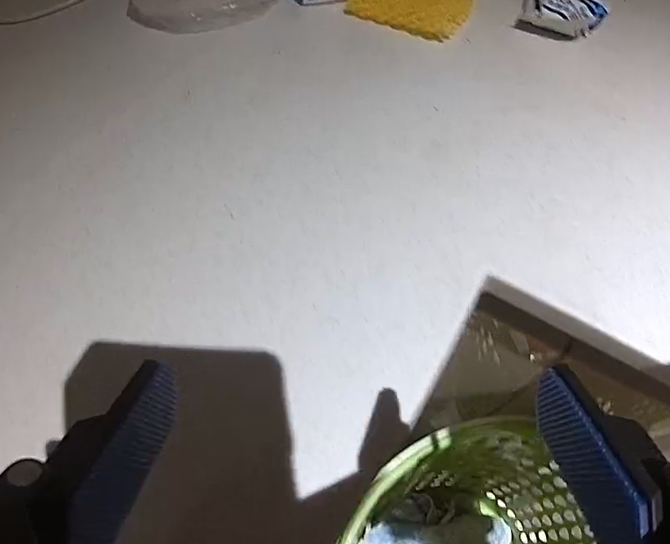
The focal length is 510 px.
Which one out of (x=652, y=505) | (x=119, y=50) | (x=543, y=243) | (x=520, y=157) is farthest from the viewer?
(x=119, y=50)

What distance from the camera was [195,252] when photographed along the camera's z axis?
246 mm

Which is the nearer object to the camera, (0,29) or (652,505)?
(652,505)

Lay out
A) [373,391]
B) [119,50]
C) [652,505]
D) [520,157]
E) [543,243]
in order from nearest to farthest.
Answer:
1. [652,505]
2. [373,391]
3. [543,243]
4. [520,157]
5. [119,50]

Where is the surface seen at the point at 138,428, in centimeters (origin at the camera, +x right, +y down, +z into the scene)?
(-3.9, 3.2, 9.2)

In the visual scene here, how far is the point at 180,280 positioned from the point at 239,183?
0.06 meters

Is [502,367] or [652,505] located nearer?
[652,505]

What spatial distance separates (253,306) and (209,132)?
0.12 meters

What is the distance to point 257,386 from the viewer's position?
214 millimetres

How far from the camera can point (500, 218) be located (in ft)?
0.86

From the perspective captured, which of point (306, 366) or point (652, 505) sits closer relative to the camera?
point (652, 505)

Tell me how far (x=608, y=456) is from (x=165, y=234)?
8.95 inches

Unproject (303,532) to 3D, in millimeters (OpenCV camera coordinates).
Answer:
(-14, 105, 184)

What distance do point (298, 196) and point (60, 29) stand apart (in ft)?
0.94

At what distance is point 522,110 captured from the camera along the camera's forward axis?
0.998 feet

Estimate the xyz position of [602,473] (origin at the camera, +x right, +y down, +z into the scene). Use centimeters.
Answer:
(4.8, 3.8, 7.8)

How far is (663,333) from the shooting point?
0.23 m

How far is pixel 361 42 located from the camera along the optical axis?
333mm

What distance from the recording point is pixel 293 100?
0.30 m

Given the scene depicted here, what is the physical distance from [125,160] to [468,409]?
0.757 ft

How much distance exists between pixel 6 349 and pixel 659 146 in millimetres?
426

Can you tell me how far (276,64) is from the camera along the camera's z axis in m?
0.32

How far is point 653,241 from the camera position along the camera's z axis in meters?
0.26
